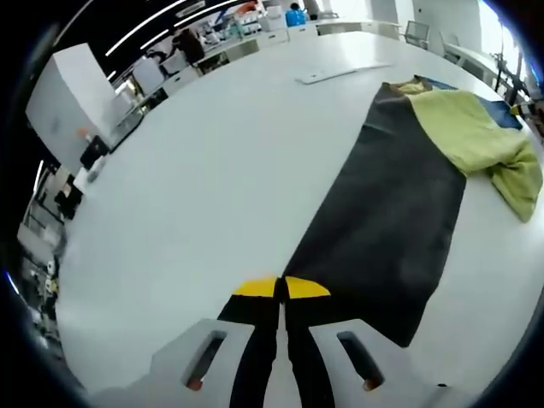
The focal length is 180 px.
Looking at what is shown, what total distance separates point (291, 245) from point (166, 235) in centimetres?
16.3

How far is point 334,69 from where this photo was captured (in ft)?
1.014

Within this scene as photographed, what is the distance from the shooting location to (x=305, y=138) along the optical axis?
212mm

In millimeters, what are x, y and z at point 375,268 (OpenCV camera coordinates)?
(77, 48, 114)

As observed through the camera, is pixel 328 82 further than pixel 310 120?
Yes

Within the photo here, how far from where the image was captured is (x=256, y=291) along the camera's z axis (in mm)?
94

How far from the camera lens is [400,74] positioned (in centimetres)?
24.9

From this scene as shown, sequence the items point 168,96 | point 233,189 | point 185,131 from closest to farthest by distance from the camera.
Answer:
1. point 233,189
2. point 185,131
3. point 168,96

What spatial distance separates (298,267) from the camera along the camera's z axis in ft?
0.441

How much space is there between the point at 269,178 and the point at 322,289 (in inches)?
5.26

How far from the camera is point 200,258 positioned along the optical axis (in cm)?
17.3

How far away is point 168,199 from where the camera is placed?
24.0cm

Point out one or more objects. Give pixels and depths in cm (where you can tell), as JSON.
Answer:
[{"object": "flat white strip", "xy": [340, 73], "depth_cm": 29.2}, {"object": "white table", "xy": [211, 169], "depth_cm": 23.8}, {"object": "yellow-green garment", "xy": [476, 135]}, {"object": "long black sheet", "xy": [382, 220], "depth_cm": 13.0}]

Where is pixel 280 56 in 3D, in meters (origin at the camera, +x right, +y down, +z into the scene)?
(0.022, -0.518, 0.481)

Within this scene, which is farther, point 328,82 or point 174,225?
point 328,82

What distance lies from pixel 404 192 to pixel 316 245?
0.095 metres

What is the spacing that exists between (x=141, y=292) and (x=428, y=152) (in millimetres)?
394

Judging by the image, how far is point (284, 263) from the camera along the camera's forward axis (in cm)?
14.6
